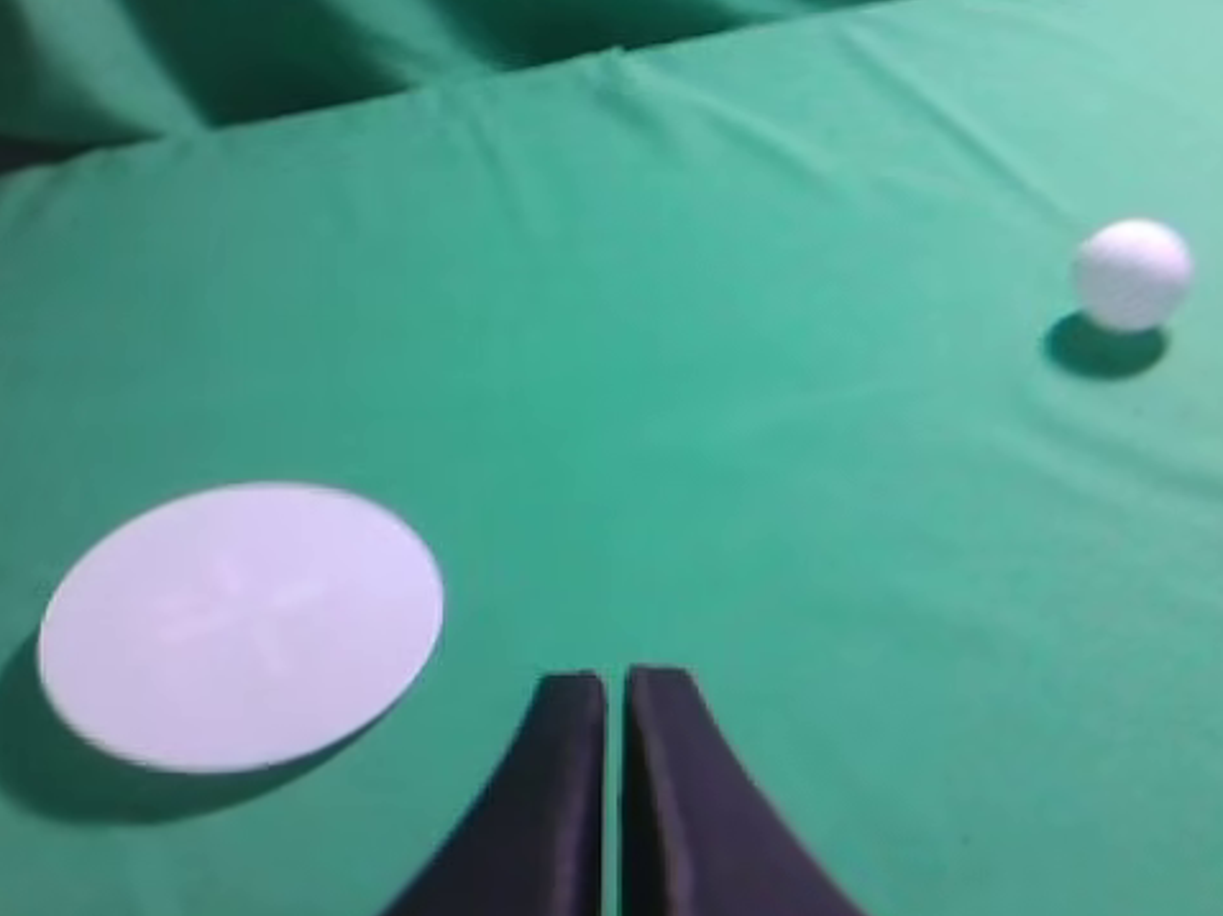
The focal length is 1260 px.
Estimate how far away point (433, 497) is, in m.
0.438
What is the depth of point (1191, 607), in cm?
36.7
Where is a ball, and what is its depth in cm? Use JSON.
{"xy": [1132, 275], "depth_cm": 45.2}
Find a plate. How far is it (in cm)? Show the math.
Position in the image: (244, 625)
Edge pixels: (39, 679), (441, 578)
Span in the image = √((441 − 39)² + (679 − 578)²) = 414 px
True span ≈ 12.0 cm
Distance from the camera = focal length × true span ÷ span in the image = 1260 × 12.0 ÷ 414 = 36.5 cm
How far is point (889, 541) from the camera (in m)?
0.400
